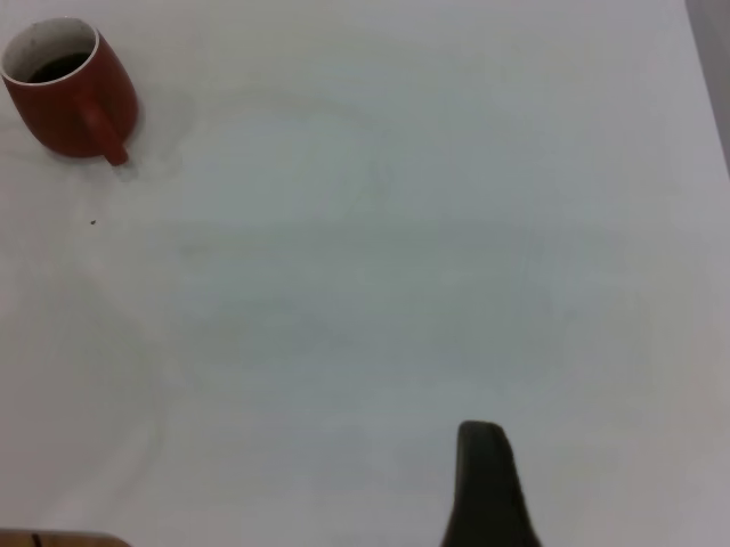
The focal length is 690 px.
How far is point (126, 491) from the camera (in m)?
0.468
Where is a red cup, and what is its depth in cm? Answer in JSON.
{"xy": [69, 98], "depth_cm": 54.2}
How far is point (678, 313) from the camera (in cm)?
51.9
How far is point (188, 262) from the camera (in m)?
0.555
